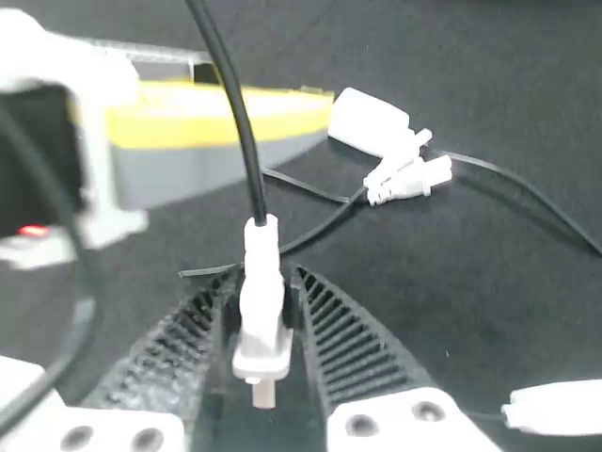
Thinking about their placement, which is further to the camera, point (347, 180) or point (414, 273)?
point (347, 180)

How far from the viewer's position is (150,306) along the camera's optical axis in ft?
0.839

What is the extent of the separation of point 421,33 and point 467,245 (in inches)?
7.23

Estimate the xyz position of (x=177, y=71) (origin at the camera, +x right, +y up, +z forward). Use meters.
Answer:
(-0.043, 0.054, 0.156)

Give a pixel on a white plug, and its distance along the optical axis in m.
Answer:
[261, 315], 0.117 m

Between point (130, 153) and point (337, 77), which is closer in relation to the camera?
point (130, 153)

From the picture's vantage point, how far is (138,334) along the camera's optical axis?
0.815 ft

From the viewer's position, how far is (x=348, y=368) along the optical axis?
0.089 m

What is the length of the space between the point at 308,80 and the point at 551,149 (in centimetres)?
17.5

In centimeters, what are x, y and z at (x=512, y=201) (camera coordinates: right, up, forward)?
(13.3, 1.1, 26.3)

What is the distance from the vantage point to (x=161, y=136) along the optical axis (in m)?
0.110

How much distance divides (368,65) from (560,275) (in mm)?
197

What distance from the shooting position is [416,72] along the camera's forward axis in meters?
0.321

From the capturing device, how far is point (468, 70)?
31.7cm

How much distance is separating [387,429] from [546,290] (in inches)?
8.02

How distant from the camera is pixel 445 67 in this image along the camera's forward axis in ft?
1.050

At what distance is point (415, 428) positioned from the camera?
2.89 inches

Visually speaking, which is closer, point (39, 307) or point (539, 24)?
point (39, 307)
